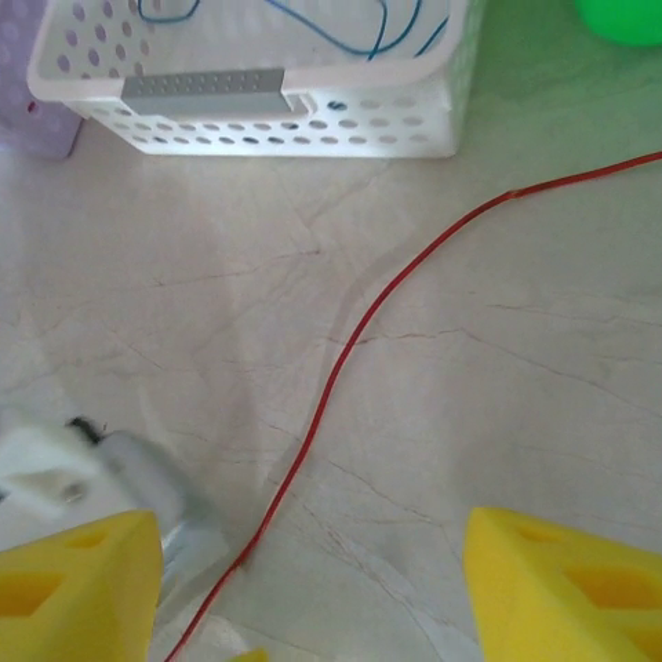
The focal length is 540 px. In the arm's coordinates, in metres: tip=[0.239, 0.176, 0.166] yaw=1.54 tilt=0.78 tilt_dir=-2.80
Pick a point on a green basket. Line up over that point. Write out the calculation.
Green basket: pixel (655, 21)
Spot straight below the gripper: (432, 498)
Offset right in the picture ~ 0.106 m
Offset up in the picture ~ 0.183 m
Picture right, in the arm's axes = (cos(yaw), sin(yaw)) = (cos(1.54), sin(1.54)) = (0.031, 1.000)
Picture up, in the arm's axes = (-sin(yaw), cos(yaw)) = (-1.000, 0.031)
Move = offset right * picture right + offset up * picture up = 0.106 * (0.031, 1.000) + 0.183 * (-1.000, 0.031) = (-0.180, 0.112) m
New position = tip + move = (0.239, 0.176) + (-0.180, 0.112) = (0.059, 0.288) m
Length of the move = sqrt((-0.180)**2 + 0.112**2) = 0.212 m
Lined up before moving (within 0.02 m)? 0.212 >= 0.02, so no
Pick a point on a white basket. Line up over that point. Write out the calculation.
White basket: pixel (339, 104)
Spot straight below the gripper: (432, 498)
Offset right in the picture ~ -0.018 m
Offset up in the picture ~ 0.161 m
Picture right, in the arm's axes = (cos(yaw), sin(yaw)) = (cos(1.54), sin(1.54)) = (0.031, 1.000)
Picture up, in the arm's axes = (-sin(yaw), cos(yaw)) = (-1.000, 0.031)
Move = offset right * picture right + offset up * picture up = -0.018 * (0.031, 1.000) + 0.161 * (-1.000, 0.031) = (-0.162, -0.013) m
New position = tip + move = (0.239, 0.176) + (-0.162, -0.013) = (0.077, 0.163) m
Length of the move = sqrt((-0.162)**2 + (-0.013)**2) = 0.163 m
Lined up before moving (within 0.02 m)? 0.163 >= 0.02, so no
